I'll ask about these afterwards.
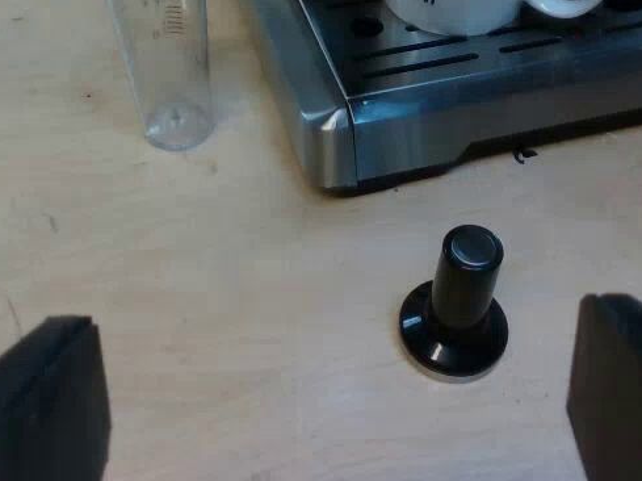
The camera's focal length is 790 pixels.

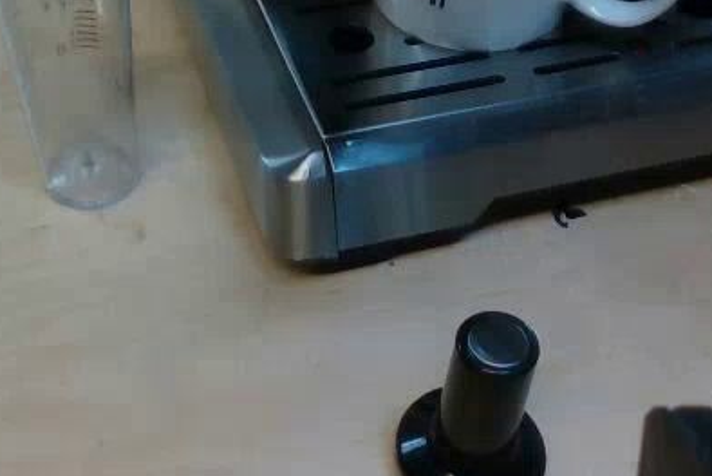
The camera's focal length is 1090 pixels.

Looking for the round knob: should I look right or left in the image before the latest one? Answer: right
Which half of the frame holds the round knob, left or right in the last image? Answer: right
